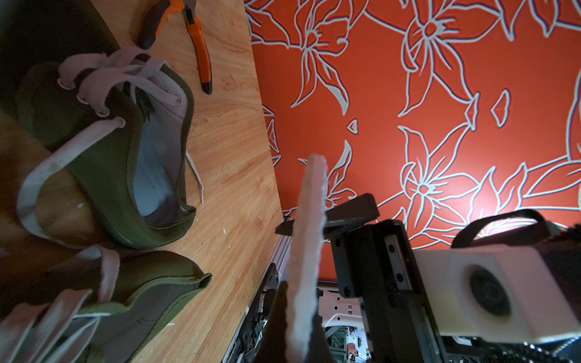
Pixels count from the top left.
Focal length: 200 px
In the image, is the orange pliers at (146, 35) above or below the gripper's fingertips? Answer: Above.
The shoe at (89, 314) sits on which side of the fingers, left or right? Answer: Left.
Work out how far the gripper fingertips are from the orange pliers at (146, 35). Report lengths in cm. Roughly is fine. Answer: 31 centimeters.
